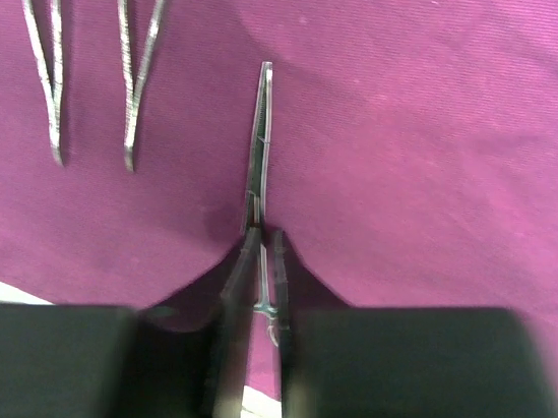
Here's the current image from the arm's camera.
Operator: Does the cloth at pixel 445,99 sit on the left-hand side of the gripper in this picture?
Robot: No.
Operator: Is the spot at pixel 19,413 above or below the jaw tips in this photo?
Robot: Below.
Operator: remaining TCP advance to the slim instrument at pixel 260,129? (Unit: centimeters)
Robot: About 1.5cm.
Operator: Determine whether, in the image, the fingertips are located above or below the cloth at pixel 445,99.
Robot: Below.
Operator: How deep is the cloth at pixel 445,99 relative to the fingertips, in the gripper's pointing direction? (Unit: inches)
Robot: About 0.6in.
